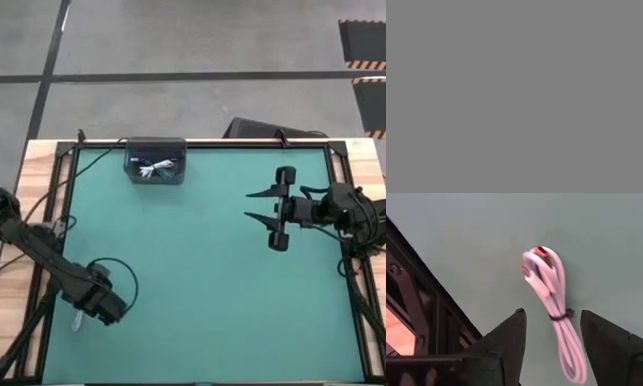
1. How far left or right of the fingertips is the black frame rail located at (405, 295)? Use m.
0.107 to the left
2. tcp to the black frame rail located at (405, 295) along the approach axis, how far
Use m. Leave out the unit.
0.027
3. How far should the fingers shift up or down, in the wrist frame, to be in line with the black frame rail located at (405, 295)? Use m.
0.002 up
